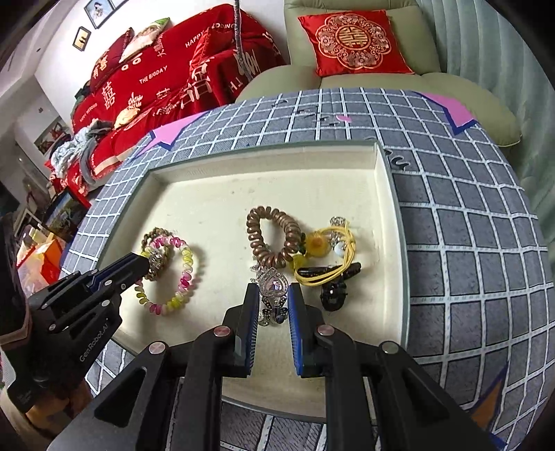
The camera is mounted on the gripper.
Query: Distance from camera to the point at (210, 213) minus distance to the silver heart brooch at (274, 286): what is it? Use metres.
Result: ~0.083 metres
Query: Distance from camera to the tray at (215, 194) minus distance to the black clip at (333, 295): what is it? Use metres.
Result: ~0.100 metres
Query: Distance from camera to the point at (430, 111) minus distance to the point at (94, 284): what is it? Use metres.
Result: ~0.097 metres
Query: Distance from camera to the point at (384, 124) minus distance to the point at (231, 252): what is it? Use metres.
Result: ~0.046 metres
